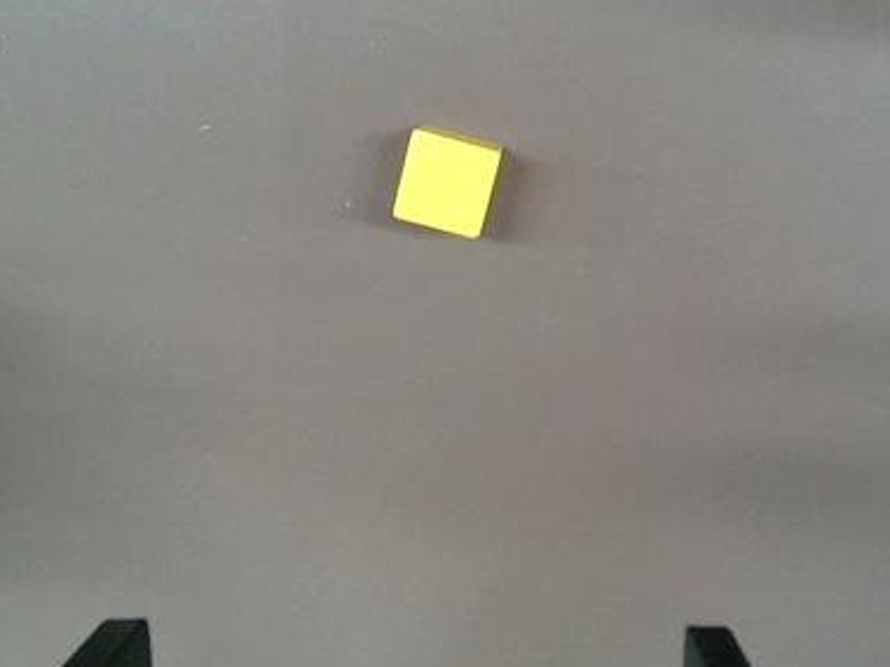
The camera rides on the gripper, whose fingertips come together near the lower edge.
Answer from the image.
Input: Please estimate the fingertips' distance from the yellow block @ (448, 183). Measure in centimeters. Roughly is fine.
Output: 36 centimeters
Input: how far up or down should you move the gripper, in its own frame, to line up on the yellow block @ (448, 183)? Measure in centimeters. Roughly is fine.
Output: up 9 centimeters
